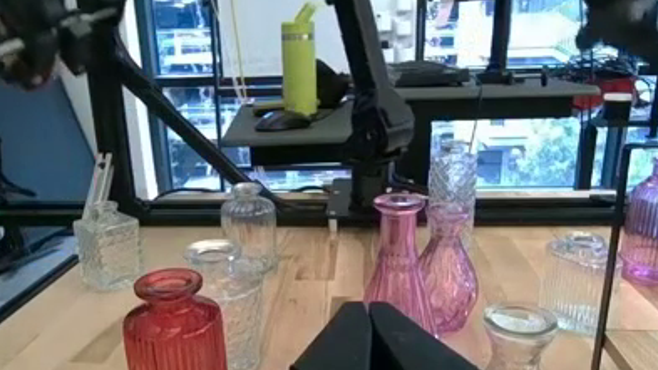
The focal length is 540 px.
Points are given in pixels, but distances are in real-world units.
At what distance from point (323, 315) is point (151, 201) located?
437mm

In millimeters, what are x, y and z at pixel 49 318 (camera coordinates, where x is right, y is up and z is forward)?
(-273, -131, 515)

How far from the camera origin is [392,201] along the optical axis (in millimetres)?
371

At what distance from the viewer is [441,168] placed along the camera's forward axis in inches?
18.51

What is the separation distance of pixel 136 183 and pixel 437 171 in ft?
1.622

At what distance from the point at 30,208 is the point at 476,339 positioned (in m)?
0.688

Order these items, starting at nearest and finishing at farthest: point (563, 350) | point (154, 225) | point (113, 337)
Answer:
point (563, 350) → point (113, 337) → point (154, 225)

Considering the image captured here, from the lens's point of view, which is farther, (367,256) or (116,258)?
(367,256)

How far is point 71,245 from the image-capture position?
72.3 centimetres

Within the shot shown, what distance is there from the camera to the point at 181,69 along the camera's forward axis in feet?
11.751

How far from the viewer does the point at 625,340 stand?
0.372 meters

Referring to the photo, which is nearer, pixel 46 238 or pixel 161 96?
pixel 161 96

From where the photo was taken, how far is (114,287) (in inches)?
22.88

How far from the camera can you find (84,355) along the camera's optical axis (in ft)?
1.474

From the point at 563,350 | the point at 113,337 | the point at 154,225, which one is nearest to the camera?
the point at 563,350

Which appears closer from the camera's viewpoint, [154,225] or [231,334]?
[231,334]

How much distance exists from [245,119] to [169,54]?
2.565 metres

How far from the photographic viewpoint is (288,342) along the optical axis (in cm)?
46.4

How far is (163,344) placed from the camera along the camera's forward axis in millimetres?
264

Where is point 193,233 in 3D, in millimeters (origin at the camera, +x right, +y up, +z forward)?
(-191, -69, 761)

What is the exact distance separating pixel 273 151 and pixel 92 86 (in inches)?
15.80

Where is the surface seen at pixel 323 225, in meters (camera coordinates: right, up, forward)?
(-0.007, -0.058, 0.771)

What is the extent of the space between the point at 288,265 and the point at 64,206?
0.406 m
